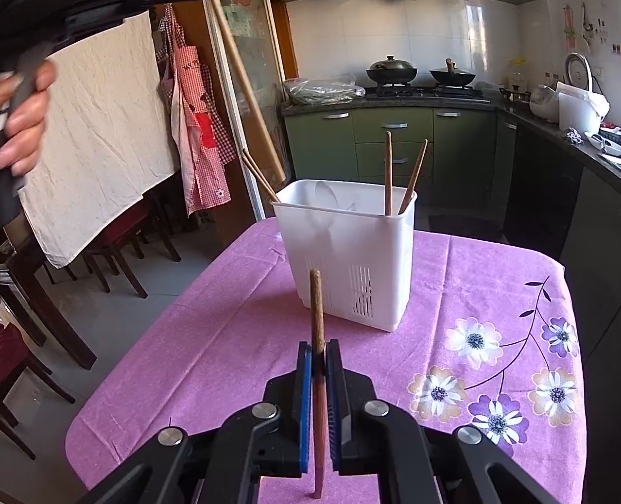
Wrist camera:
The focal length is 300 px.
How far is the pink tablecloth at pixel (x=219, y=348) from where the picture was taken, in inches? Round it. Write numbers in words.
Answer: fourteen inches
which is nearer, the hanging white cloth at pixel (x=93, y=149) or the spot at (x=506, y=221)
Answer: the hanging white cloth at pixel (x=93, y=149)
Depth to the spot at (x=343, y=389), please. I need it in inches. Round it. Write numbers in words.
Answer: three inches
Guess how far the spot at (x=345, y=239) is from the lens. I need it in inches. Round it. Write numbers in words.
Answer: eleven inches
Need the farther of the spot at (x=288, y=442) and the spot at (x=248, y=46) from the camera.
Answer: the spot at (x=248, y=46)
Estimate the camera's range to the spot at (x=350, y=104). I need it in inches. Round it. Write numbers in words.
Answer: sixty-two inches
